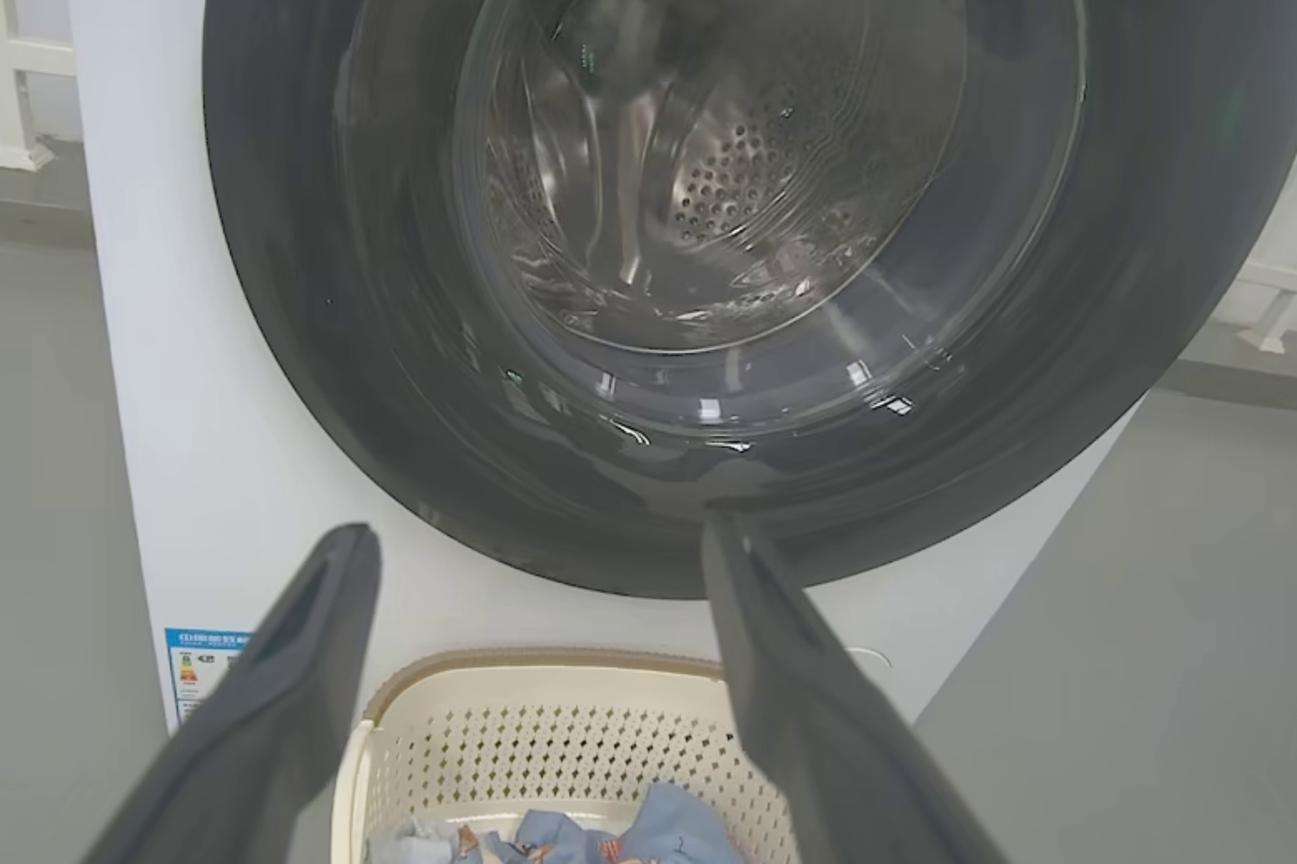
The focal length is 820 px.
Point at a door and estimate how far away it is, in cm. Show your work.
Position in the image: (300, 230)
Edges: (218, 207), (1272, 207)
Span in pixels = 1272 - 218 = 1054 px
Physical span ~ 47.4 cm
Distance from the camera = focal length * physical span / span in pixels = 820 * 47.4 / 1054 = 36.9 cm
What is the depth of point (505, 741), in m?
0.555
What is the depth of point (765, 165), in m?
0.436
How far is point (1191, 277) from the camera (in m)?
0.395
